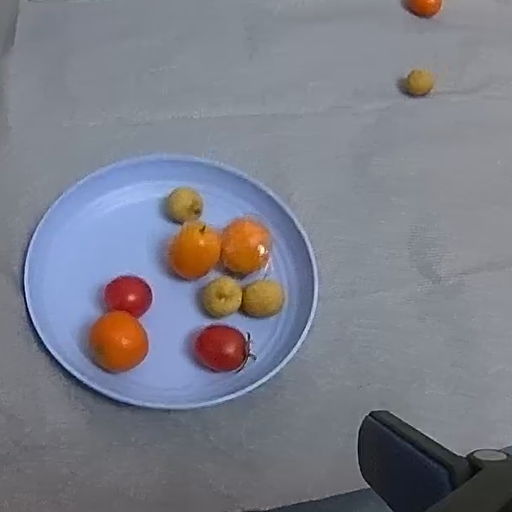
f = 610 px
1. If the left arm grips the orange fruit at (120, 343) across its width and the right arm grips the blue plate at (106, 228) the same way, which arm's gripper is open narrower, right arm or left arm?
left arm
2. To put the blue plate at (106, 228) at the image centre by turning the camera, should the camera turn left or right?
left
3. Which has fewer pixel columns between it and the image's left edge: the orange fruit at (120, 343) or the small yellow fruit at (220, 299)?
the orange fruit
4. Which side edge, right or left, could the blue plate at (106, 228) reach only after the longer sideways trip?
right
